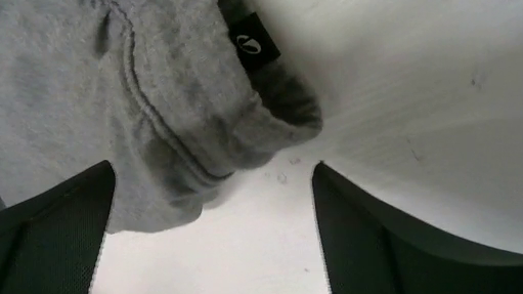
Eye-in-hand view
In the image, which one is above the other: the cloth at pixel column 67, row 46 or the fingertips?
The cloth at pixel column 67, row 46.
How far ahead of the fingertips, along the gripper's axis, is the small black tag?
1.2 inches.
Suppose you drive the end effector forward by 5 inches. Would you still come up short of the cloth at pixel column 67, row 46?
Nope.
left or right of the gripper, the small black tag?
Right.
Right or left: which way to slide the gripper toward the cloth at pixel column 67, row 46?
Left.
